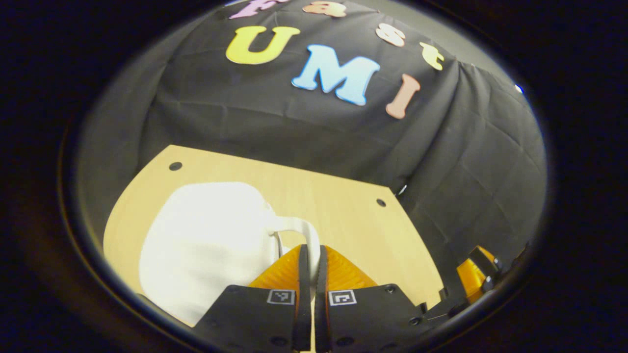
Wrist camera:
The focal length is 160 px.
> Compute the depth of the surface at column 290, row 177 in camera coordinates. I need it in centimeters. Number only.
67.2
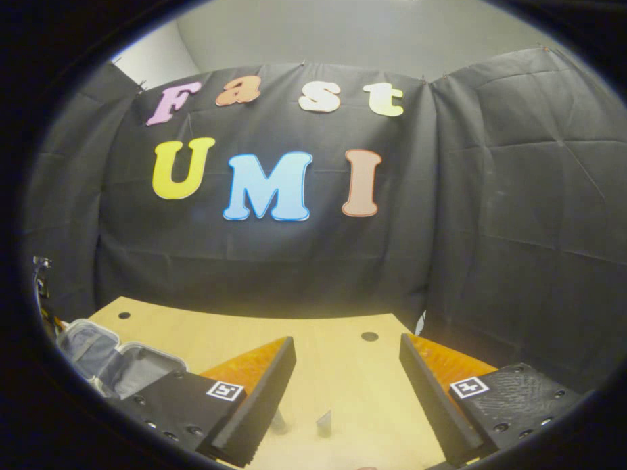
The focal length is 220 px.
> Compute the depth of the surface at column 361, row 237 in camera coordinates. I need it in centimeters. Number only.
75.1
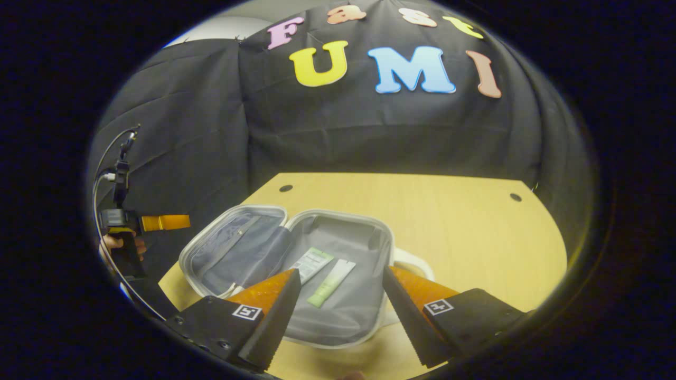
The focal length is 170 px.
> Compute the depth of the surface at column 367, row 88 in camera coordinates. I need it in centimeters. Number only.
53.1
